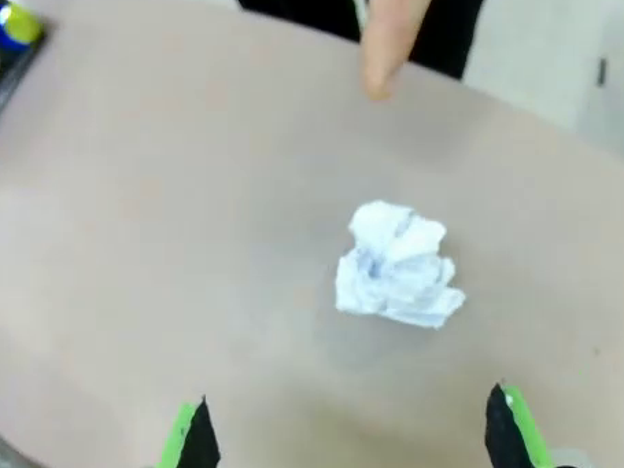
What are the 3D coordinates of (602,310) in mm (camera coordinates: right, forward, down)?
(138, 209, 34)

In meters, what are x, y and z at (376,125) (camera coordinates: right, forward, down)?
(0.031, 0.240, -0.053)

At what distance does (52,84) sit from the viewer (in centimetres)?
27.5

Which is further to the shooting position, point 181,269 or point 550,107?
point 550,107

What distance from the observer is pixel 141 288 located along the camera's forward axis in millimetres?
243

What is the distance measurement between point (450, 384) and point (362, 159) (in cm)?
11.3

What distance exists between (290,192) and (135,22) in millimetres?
149

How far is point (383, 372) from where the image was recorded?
0.219 metres

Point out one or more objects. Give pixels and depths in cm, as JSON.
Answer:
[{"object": "crumpled paper ball", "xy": [401, 265], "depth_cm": 19.1}]

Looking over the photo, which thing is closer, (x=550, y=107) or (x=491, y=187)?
(x=491, y=187)

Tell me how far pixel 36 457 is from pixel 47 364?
56 millimetres

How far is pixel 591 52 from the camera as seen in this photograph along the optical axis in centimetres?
114.4

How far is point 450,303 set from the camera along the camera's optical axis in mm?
205

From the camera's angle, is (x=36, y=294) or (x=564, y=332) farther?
(x=36, y=294)

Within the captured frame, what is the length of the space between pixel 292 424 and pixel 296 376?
0.075 feet

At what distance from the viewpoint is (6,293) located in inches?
10.06

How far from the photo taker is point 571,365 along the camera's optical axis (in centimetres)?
20.7

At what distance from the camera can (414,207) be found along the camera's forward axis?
230 mm
